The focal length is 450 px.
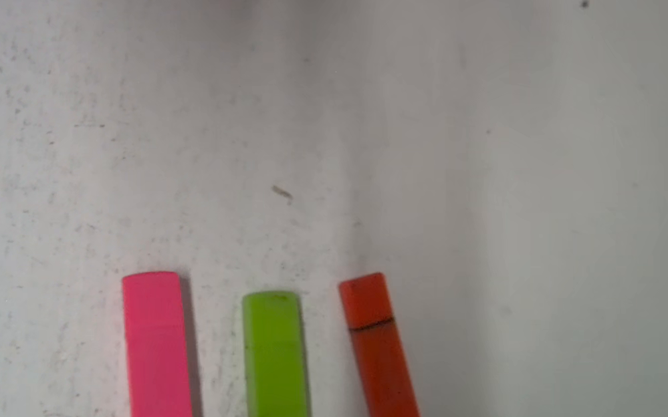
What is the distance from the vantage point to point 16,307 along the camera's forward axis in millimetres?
119

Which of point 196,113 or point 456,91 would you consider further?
point 456,91

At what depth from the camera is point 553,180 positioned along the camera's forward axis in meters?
0.231

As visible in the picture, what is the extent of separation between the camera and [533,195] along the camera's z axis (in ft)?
0.734

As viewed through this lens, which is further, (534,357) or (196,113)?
(534,357)

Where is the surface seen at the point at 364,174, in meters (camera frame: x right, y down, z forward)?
(0.010, -0.012, 0.186)

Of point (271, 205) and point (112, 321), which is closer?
point (112, 321)

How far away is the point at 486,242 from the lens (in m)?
0.206

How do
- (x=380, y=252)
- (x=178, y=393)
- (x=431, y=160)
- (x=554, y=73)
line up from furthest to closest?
(x=554, y=73)
(x=431, y=160)
(x=380, y=252)
(x=178, y=393)

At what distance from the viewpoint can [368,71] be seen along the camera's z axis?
0.198 m

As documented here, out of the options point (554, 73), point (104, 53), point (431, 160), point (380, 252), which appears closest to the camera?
point (104, 53)

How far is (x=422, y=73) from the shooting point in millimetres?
211

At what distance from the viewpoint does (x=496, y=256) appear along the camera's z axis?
207 millimetres

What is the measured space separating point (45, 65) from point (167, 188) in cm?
5.4

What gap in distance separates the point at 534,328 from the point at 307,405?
0.354 feet

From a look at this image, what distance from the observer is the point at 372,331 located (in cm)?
16.3

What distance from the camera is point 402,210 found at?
0.190m

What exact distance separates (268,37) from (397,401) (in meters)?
0.135

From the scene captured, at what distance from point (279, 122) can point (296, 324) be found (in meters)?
0.071

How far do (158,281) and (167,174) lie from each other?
0.121 feet

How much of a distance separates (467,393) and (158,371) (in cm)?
12.2

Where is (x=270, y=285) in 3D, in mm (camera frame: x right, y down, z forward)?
(-23, 26, 158)

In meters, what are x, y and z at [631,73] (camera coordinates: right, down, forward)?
(0.146, -0.061, 0.273)
